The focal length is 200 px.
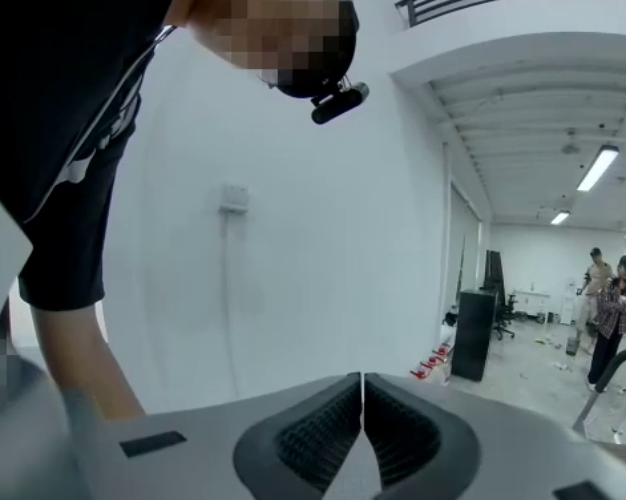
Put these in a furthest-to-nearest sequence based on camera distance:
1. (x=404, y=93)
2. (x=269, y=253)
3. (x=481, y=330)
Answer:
1. (x=481, y=330)
2. (x=404, y=93)
3. (x=269, y=253)

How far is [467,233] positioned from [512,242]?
2.081 m

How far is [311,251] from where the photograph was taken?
31.97 inches

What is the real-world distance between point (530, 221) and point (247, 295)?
245.05 inches

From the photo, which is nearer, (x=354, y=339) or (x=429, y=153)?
(x=354, y=339)

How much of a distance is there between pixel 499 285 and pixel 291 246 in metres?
5.179

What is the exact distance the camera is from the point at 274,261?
0.720m

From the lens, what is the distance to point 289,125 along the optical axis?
0.744 metres

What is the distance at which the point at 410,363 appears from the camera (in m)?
1.373

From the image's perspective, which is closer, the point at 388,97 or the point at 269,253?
the point at 269,253

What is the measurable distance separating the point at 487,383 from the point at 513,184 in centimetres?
326.8

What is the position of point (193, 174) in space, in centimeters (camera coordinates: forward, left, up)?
(57.0, 35.5, 22.2)

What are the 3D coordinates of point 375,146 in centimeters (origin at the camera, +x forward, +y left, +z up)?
(105.2, -32.7, 59.2)

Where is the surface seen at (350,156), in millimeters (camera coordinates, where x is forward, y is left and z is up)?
(934, -164, 457)

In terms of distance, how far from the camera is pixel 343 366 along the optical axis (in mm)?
914

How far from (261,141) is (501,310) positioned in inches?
190.45

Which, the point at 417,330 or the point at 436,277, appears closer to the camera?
the point at 417,330

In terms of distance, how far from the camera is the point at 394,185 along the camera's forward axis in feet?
3.833

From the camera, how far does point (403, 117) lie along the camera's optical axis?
1.246 m

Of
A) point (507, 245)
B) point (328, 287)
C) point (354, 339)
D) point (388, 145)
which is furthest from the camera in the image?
point (507, 245)

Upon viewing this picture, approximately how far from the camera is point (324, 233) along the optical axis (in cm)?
85.1

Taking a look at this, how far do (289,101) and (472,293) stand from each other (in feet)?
7.511

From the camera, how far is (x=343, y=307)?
3.009 ft
